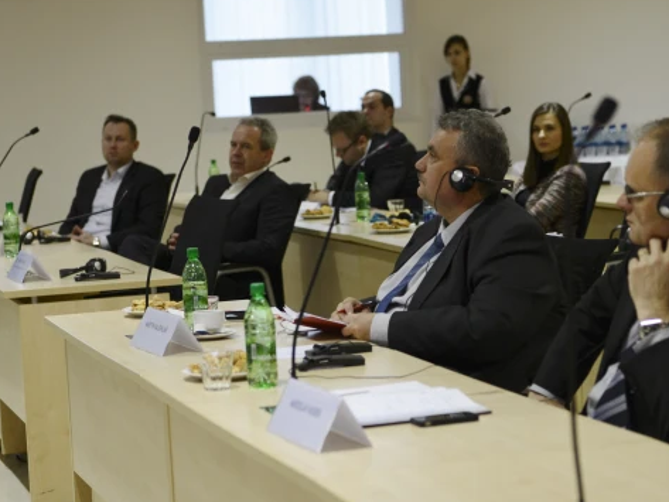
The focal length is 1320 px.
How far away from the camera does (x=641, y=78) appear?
10538 mm

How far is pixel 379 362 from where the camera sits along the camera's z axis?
2803mm

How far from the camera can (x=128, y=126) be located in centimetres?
651

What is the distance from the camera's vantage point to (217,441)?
244cm

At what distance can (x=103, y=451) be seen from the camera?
3.35 metres

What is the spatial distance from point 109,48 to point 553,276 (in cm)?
687

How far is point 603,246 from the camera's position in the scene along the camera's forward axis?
340 cm

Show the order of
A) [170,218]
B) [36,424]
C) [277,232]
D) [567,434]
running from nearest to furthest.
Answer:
[567,434] → [36,424] → [277,232] → [170,218]

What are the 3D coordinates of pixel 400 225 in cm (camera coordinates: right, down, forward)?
(28, -11, 565)

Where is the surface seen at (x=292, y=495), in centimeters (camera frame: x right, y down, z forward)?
(-7, 38, 208)

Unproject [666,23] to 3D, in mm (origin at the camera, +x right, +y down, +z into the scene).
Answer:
(2704, -1853, 10613)

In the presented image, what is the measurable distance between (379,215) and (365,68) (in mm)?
4099

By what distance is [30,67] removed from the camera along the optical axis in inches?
366

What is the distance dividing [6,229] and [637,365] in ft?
12.1

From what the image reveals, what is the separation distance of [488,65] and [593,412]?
8.00 m

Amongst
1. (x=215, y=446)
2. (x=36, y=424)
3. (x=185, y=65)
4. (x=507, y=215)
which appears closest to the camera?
(x=215, y=446)

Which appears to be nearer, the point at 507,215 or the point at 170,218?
the point at 507,215

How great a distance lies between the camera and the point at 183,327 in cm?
302

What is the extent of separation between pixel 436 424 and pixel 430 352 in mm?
802

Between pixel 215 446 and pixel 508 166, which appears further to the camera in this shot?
pixel 508 166

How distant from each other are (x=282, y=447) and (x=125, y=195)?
434cm

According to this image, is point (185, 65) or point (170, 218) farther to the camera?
point (185, 65)

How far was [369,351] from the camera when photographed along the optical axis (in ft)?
9.61
